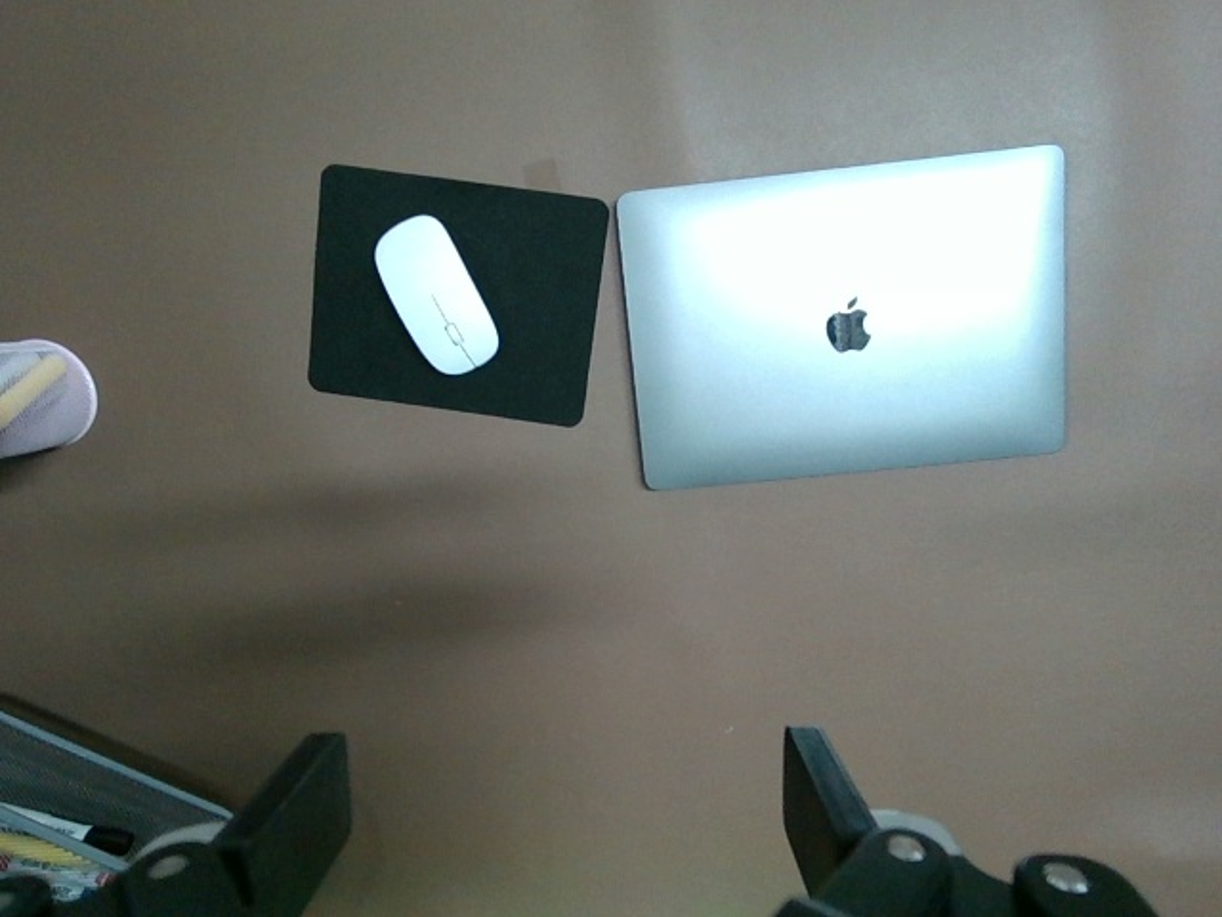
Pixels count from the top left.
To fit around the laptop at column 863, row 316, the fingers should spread 20.9 centimetres.
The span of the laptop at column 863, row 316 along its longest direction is 30.4 centimetres.
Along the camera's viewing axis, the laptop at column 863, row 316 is 51.8 centimetres out.
